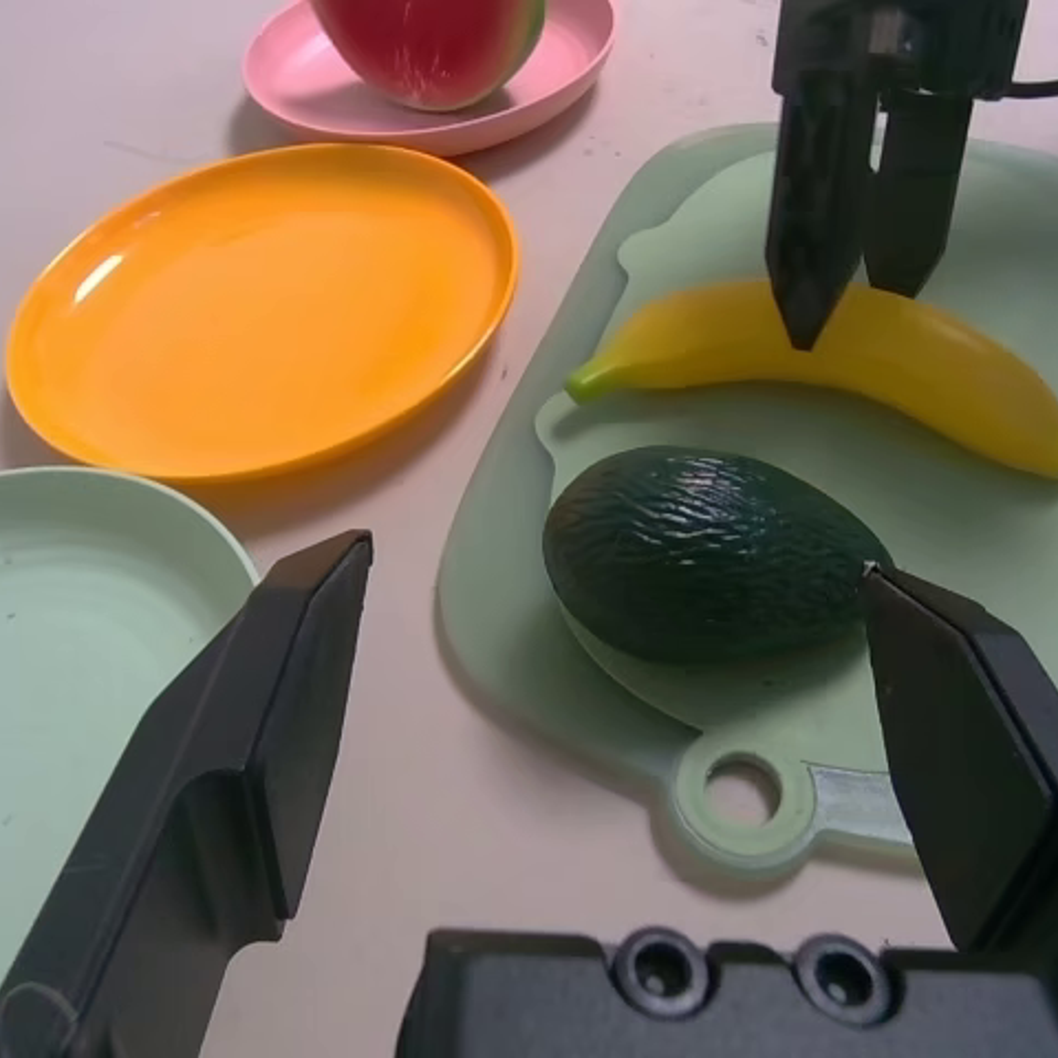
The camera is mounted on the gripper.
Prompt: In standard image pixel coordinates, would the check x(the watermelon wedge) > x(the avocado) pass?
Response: No.

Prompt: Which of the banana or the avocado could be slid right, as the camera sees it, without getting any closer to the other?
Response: The banana.

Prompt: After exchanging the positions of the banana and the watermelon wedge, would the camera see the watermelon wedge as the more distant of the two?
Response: No.

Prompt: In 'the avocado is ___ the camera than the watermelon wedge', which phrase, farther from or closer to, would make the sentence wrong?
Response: Farther from.

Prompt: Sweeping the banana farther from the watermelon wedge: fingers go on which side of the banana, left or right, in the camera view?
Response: Left.

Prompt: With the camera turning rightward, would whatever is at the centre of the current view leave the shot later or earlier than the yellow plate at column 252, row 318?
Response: Later.

